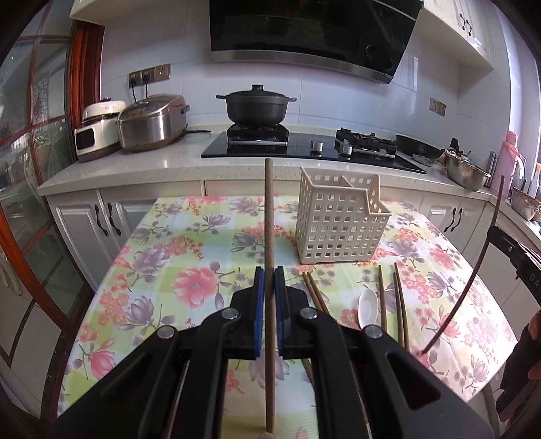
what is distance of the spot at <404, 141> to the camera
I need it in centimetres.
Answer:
About 90.4 centimetres.
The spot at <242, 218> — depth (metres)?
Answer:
I'd say 0.473 metres.
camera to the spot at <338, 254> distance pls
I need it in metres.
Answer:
Its depth is about 0.346 metres.
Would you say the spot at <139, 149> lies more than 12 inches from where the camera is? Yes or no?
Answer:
Yes.
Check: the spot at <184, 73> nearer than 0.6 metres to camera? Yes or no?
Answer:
No.
